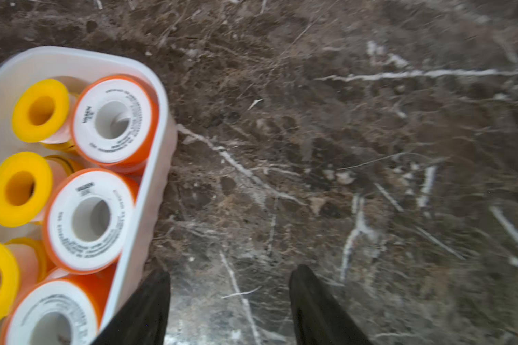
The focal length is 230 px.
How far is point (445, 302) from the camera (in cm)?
18.7
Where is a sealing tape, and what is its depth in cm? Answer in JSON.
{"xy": [29, 176], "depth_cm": 20.1}
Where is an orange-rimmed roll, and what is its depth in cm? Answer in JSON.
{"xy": [90, 209], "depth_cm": 18.6}
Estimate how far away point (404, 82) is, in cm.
23.4
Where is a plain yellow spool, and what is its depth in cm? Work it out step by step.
Position in the image: (40, 114)
Opposite edges: (14, 133), (67, 89)
Size in pixels = sqrt((67 - 14)**2 + (133 - 89)**2) = 69 px
True size ~ 5.9 cm
Depth = focal length * true size / size in pixels = 230 * 5.9 / 69 = 19.7 cm
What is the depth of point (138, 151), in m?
0.185
